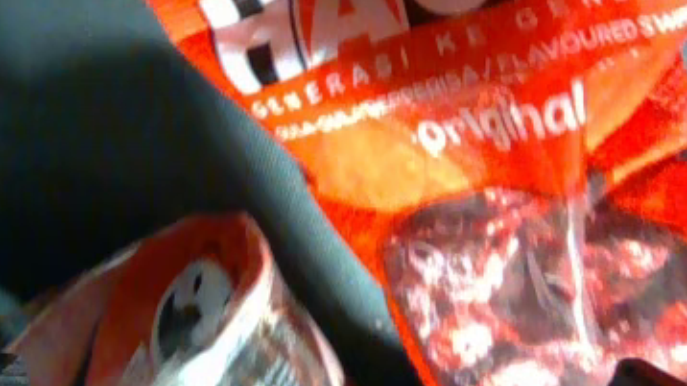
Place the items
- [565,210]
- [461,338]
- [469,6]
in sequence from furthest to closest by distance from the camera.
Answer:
1. [461,338]
2. [565,210]
3. [469,6]

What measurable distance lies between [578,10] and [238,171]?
0.082m

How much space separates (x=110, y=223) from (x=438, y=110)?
8.4 centimetres

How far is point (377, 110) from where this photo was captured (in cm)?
11.5

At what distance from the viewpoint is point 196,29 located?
117 mm

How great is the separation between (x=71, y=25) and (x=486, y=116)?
0.086 metres

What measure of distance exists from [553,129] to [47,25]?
10.3 centimetres

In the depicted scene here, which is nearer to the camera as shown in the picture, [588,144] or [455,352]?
[588,144]

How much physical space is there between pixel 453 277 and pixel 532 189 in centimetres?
2.8

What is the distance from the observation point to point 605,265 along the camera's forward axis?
0.135 m

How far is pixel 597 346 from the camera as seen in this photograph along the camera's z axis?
0.474 feet

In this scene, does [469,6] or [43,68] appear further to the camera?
[43,68]

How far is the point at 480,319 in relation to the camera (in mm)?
144

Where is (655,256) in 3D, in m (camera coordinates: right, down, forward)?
(0.065, 0.013, 0.135)

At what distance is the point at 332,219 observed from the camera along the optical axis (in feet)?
0.466

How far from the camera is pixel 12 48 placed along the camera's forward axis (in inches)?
4.94

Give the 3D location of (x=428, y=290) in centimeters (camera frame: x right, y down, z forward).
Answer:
(1.9, 2.2, 14.3)

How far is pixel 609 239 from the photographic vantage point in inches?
5.23

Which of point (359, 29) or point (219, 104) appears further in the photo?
point (219, 104)

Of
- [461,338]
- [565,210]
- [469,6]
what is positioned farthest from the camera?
[461,338]

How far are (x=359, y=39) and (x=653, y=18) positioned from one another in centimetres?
4.9

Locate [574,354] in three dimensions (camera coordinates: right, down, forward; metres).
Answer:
(0.053, 0.037, 0.146)

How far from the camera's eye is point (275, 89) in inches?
4.60
